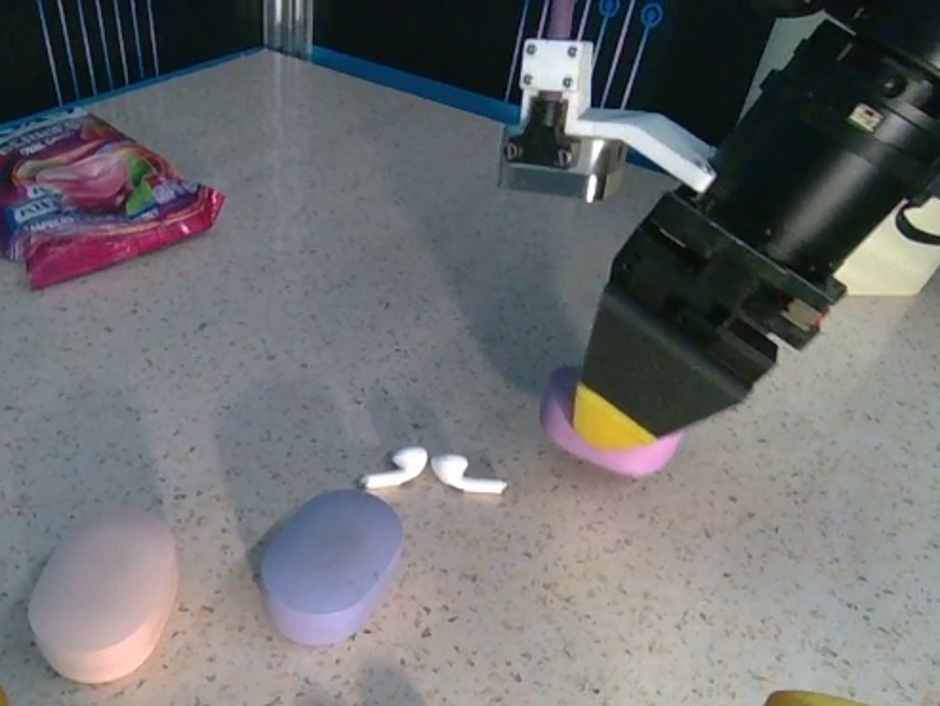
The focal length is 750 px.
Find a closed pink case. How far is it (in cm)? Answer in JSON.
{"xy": [107, 598], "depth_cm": 23.5}
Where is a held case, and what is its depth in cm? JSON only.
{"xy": [635, 458], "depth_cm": 29.3}
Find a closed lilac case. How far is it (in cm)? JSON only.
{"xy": [330, 561], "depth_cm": 25.1}
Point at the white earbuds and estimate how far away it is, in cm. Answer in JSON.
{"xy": [450, 468], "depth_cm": 31.3}
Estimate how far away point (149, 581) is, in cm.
24.3
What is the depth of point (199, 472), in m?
0.313
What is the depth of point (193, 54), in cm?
71.4
